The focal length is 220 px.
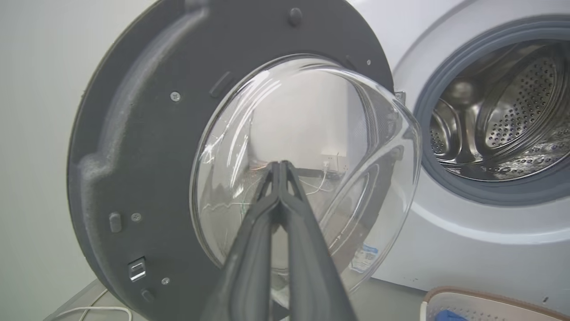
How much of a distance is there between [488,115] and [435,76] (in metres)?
0.450

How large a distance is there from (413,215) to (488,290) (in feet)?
0.877

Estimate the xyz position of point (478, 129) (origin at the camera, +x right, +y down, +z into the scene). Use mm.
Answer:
(643, -80, 691)

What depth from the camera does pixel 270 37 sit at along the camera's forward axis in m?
0.213

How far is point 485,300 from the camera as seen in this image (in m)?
0.424

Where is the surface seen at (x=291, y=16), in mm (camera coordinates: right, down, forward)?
(8, -141, 222)

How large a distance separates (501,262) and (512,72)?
0.528 meters

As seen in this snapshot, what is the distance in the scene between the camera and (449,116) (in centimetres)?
71.5

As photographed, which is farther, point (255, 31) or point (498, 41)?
point (498, 41)

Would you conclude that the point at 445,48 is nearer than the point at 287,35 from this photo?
No

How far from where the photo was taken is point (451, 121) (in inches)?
28.29

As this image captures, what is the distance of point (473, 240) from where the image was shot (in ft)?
1.507

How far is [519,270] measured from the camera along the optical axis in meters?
0.440

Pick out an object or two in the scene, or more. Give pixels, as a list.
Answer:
- large round black glass-bowled door [133,134]

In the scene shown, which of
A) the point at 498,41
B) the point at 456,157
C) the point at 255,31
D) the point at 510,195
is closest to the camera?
the point at 255,31

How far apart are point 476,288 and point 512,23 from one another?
22.52 inches

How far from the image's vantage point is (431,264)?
0.527 metres

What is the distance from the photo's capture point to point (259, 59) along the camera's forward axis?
0.208m
